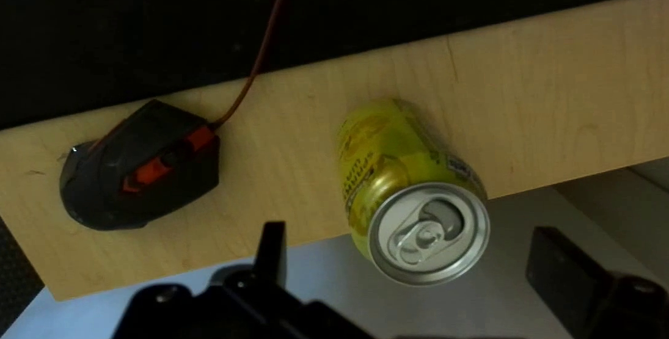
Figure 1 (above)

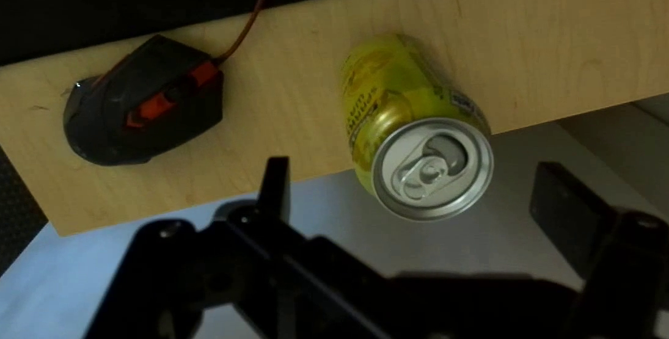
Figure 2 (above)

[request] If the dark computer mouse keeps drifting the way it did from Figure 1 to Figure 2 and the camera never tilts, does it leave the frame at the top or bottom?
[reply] Top.
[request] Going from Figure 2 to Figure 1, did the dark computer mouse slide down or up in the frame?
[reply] Down.
